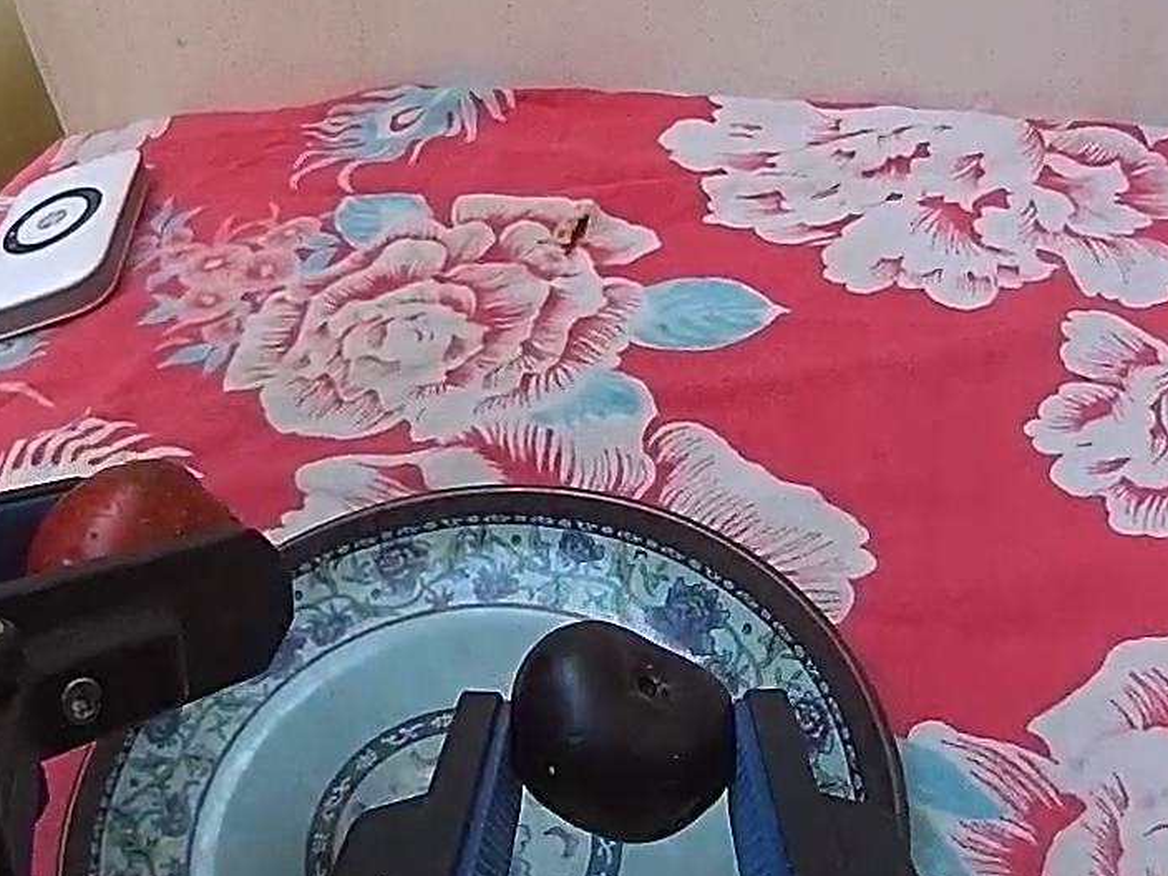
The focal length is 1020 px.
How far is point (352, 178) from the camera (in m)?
0.338
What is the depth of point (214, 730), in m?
0.184
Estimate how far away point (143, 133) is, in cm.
38.8
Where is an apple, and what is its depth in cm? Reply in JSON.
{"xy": [123, 511], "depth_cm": 11.7}
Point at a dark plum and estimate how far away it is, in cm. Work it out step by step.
Position in the image: (621, 735)
Edge pixels: (576, 825), (662, 648)
Apparent size = sqrt((662 - 576)^2 + (825 - 648)^2) = 197 px
Physical size ≈ 2.3 cm
Distance from the camera = focal length * physical size / apparent size = 1020 * 2.3 / 197 = 11.9 cm
